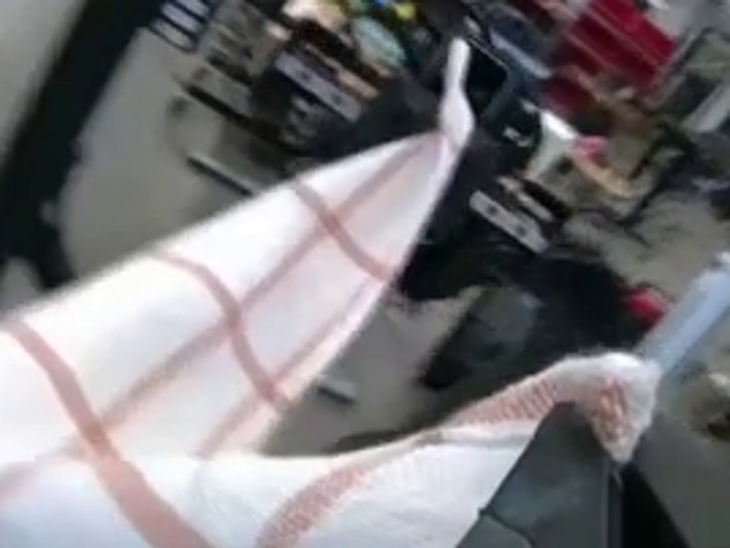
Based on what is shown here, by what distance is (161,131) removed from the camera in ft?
10.654

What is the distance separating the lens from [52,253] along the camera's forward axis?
0.653 meters

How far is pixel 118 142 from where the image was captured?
299.3 cm

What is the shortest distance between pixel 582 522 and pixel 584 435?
0.066 ft

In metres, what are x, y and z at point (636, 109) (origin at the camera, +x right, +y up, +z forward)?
(1.688, 1.023, 5.300)

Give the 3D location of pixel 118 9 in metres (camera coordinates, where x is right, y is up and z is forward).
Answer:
(-0.146, 0.161, 0.569)

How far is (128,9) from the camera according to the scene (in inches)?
22.40

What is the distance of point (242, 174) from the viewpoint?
318.3cm

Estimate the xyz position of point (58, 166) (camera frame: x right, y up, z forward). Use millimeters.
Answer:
(-197, 70, 620)

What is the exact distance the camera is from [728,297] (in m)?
3.033

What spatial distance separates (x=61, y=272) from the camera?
66.5 centimetres

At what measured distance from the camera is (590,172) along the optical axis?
4.777m

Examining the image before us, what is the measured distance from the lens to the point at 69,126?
0.606 meters
